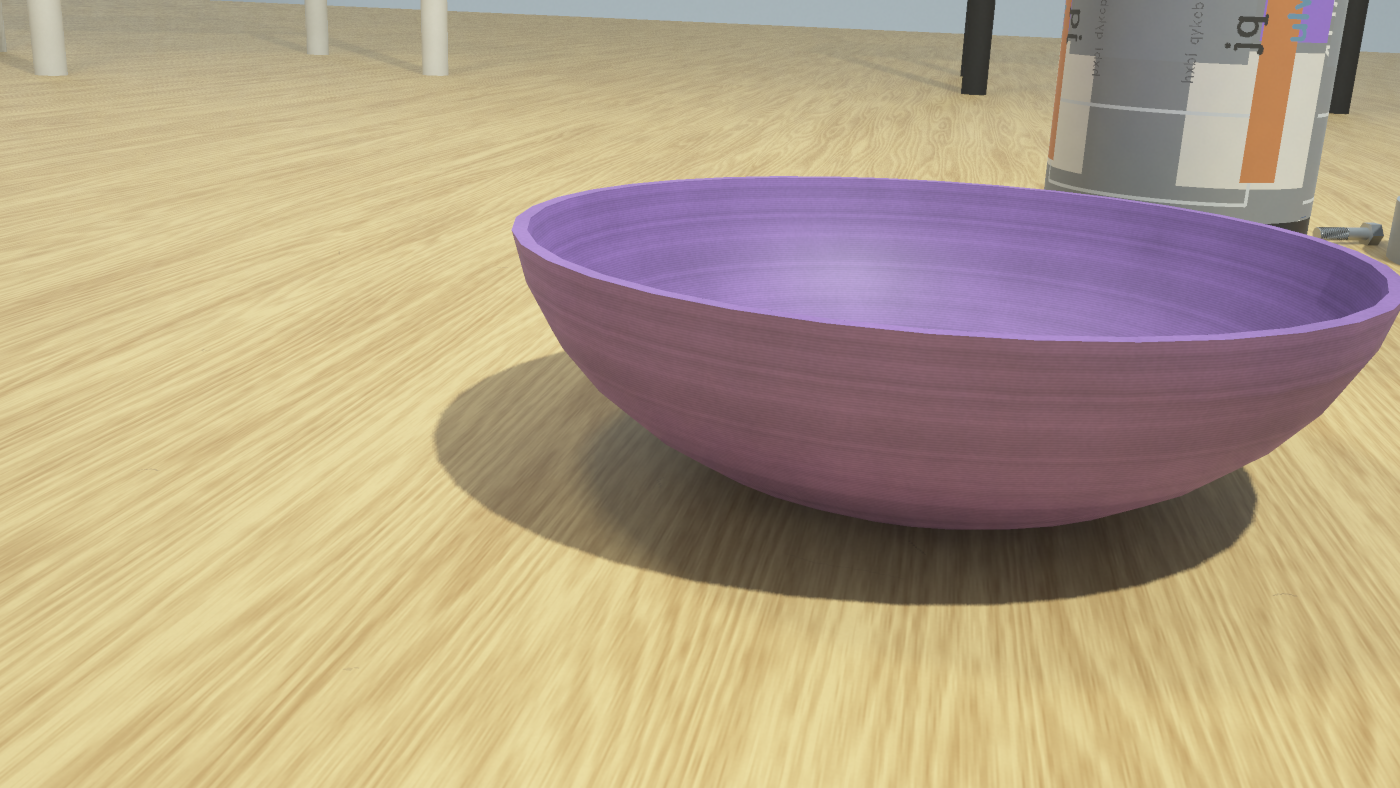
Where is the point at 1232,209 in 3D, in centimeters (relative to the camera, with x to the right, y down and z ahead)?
(14.5, -5.0, 35.8)

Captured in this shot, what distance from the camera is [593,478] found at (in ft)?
0.869

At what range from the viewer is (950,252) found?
0.344 meters

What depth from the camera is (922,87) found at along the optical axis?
1.547m

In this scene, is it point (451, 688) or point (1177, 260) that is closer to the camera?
point (451, 688)

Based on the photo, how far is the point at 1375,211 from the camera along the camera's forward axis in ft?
2.244

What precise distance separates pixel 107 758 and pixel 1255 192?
1.029 ft

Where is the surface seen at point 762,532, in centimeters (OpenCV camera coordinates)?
(1.2, 2.6, 24.2)

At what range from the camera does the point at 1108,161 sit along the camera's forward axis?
36.7 centimetres

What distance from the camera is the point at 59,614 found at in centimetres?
20.0

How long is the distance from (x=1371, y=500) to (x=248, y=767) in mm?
224

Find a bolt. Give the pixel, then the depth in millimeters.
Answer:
[1361, 234], 576 millimeters

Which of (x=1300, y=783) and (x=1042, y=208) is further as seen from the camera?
(x=1042, y=208)

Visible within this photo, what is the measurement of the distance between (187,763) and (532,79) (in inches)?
51.64

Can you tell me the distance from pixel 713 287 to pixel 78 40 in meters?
1.783

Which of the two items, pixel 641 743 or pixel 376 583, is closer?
pixel 641 743

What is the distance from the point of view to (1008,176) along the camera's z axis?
2.509 feet

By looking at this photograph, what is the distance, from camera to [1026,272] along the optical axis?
337 millimetres
